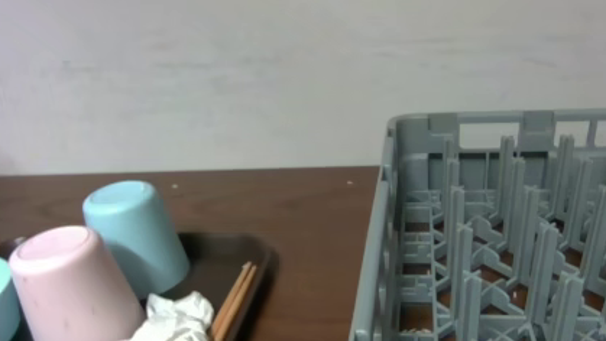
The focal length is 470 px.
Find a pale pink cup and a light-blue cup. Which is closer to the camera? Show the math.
Pale pink cup: at (80, 307), depth: about 31.4 cm
Light-blue cup: at (126, 214), depth: about 36.6 cm
Compare the depths: 31.4 < 36.6
Answer: pale pink cup
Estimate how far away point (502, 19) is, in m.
0.521
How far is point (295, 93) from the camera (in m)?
0.581
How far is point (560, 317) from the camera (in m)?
0.256
